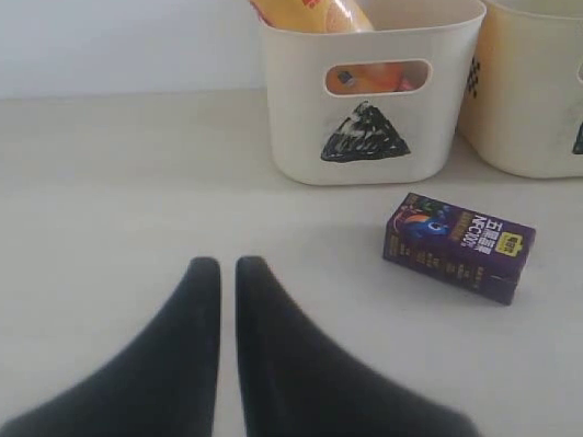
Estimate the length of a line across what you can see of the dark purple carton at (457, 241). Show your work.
Actual span ≈ 5.5 cm
Endpoints: (443, 280), (469, 210)
Span in pixels = √((469 − 443)² + (280 − 210)²) = 75 px
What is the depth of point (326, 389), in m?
0.065
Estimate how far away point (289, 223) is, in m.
0.449
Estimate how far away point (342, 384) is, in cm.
6.6
